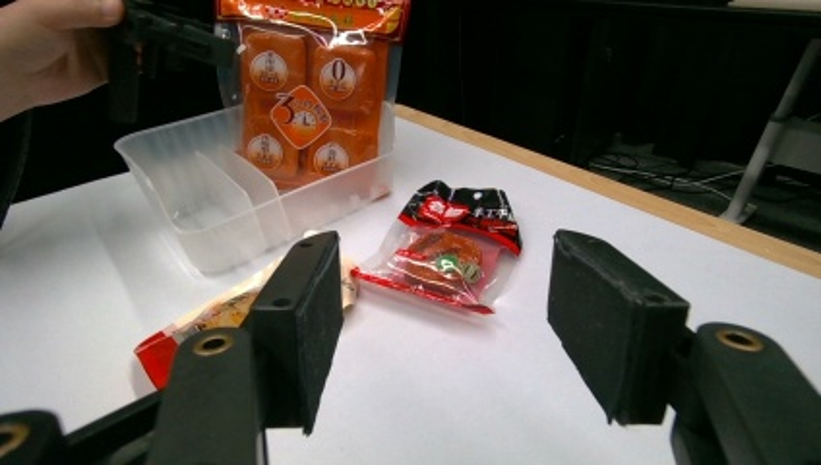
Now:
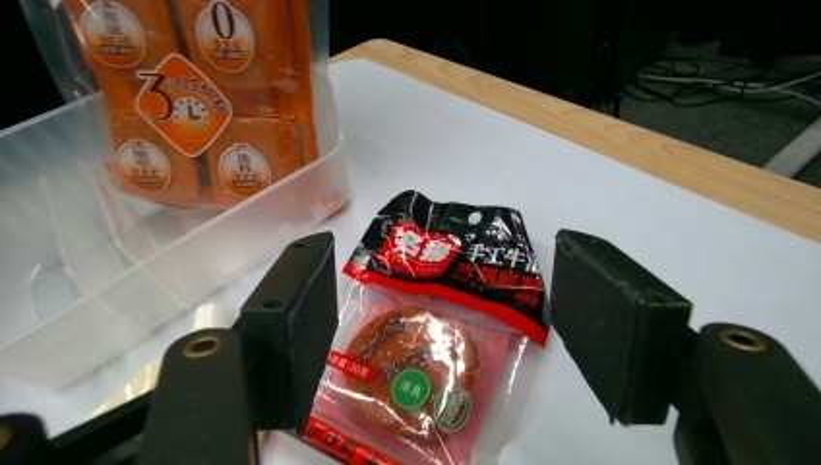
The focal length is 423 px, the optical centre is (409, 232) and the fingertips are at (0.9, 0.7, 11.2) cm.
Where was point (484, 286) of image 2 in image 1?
[484, 226]
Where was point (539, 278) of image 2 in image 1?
[515, 224]
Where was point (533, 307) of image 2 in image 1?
[513, 236]
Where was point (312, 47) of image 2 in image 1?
[386, 91]
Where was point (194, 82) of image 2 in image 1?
[311, 103]
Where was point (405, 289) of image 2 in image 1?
[438, 227]
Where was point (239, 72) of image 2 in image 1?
[341, 100]
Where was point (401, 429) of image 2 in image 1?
[442, 277]
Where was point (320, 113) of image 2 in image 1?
[383, 130]
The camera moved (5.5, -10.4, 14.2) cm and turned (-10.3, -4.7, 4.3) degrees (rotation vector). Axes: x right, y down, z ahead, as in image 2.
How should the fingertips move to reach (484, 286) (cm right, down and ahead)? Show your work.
Match in image 1: (484, 226)
Lens distortion: small
Without the rotation = (484, 226) rotated by (10.3, 4.7, -4.3) degrees = (519, 141)
Parallax in y = 141 - 286 = -145 px
Pixels from centre = 141 - 232 = -91 px
Depth = (focal length * move down - pixels from centre * move ahead) / parallax = (423 * (-10.4) - (-91) * 14.2) / (-145) = (-4399.2 - (-1292.2)) / (-145) = -3107 / (-145) = 21.4 cm
Right of the camera = (x - centre x) * depth / focal length = (484 - 409) * 21.4 / 423 = 3.8 cm
Down from the camera = (y - centre y) * depth / focal length = (286 - 232) * 21.4 / 423 = 2.7 cm
From the fingertips = (right, down, depth) - fingertips = (3.8, 2.7, 21.4) - (0.9, 0.7, 11.2) = (2.9, 2.0, 10.2) cm
Between the fingers? no
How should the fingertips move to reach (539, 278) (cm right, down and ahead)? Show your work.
Match in image 1: (515, 224)
Lens distortion: small
Without the rotation = (515, 224) rotated by (10.3, 4.7, -4.3) degrees = (552, 136)
Parallax in y = 136 - 278 = -142 px
Pixels from centre = 136 - 232 = -96 px
Depth = (focal length * move down - pixels from centre * move ahead) / parallax = (423 * (-10.4) - (-96) * 14.2) / (-142) = (-4399.2 - (-1363.2)) / (-142) = -3036 / (-142) = 21.4 cm
Right of the camera = (x - centre x) * depth / focal length = (539 - 409) * 21.4 / 423 = 6.6 cm
Down from the camera = (y - centre y) * depth / focal length = (278 - 232) * 21.4 / 423 = 2.3 cm
From the fingertips = (right, down, depth) - fingertips = (6.6, 2.3, 21.4) - (0.9, 0.7, 11.2) = (5.7, 1.6, 10.2) cm
Between the fingers? no
